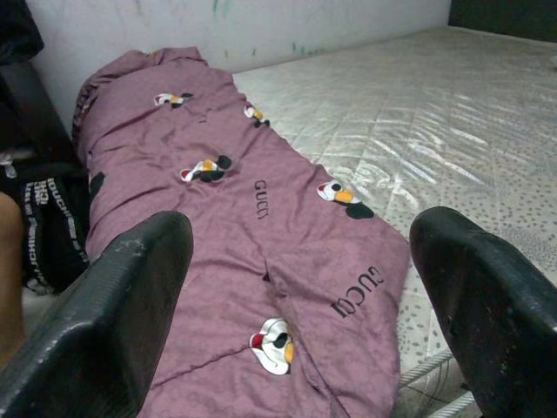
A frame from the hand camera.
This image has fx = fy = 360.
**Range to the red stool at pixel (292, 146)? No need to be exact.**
No red stool in this image.

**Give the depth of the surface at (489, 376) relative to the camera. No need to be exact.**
7 cm.

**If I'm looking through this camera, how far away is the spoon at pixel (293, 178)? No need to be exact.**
Not in view.

